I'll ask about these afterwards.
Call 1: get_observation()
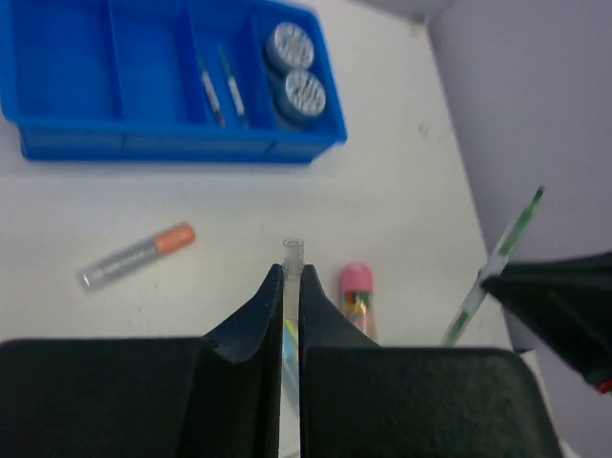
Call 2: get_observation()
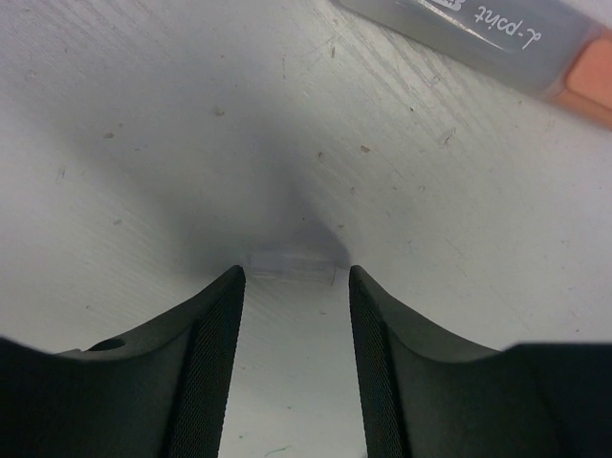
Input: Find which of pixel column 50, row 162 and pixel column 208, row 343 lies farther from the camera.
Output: Pixel column 50, row 162
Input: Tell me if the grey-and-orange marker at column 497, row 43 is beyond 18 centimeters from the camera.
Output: No
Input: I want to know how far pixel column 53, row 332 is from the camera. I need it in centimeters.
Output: Approximately 15.7 centimeters
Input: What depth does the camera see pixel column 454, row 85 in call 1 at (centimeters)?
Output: Approximately 81.6 centimeters
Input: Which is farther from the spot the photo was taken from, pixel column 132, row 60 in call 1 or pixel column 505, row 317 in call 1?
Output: Pixel column 505, row 317 in call 1
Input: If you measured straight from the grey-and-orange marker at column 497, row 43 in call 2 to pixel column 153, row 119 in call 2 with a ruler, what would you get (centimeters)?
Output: Approximately 10.6 centimeters
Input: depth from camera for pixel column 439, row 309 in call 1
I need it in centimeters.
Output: Approximately 58.9 centimeters
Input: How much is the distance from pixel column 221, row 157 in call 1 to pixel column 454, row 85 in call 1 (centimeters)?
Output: Approximately 60.7 centimeters
